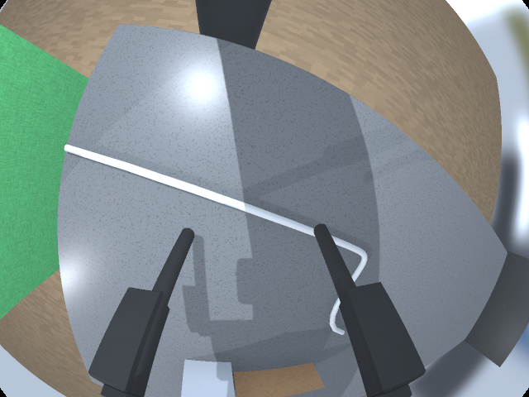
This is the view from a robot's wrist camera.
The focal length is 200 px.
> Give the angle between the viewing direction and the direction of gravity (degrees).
15
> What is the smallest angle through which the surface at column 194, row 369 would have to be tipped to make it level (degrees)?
90
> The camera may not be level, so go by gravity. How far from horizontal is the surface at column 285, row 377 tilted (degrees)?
90
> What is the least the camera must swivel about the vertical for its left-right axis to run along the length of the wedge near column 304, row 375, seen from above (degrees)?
6
